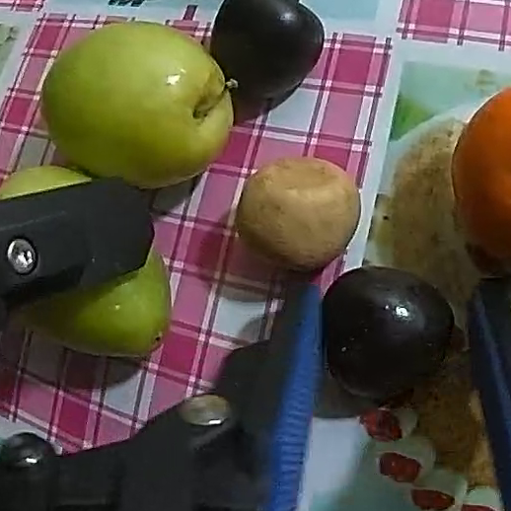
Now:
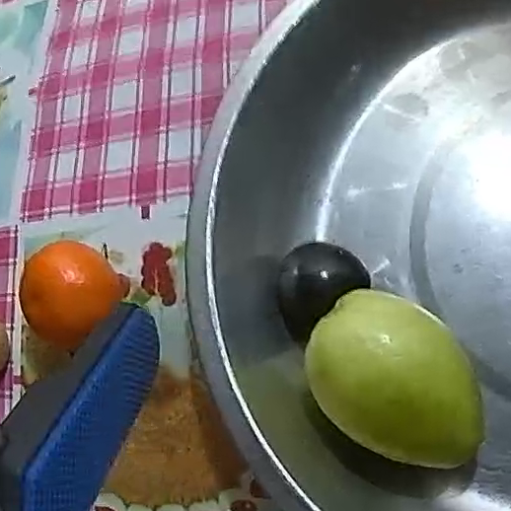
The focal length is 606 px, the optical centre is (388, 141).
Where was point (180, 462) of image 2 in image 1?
out of view
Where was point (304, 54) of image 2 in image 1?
out of view
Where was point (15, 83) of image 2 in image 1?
out of view
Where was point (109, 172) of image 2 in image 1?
out of view
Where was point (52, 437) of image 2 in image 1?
on the gripper
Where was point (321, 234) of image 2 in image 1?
out of view
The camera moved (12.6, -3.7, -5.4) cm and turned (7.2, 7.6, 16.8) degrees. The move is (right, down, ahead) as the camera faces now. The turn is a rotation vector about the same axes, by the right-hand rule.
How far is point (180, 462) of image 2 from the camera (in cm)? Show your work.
In image 1: out of view, so can't triangulate
Estimated depth ≈ 16.6 cm
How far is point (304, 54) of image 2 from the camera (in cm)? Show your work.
In image 1: out of view, so can't triangulate
Estimated depth ≈ 19.5 cm
